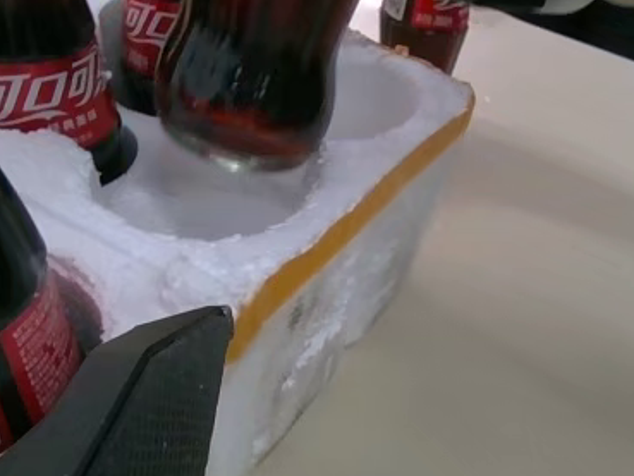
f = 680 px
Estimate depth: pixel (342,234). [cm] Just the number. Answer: 21
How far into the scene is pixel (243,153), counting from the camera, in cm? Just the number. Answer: 21
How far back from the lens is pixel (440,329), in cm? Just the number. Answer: 30
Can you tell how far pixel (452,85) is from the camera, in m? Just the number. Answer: 0.28
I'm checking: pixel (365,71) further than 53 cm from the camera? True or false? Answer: false
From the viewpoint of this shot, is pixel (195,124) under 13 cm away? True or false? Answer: false
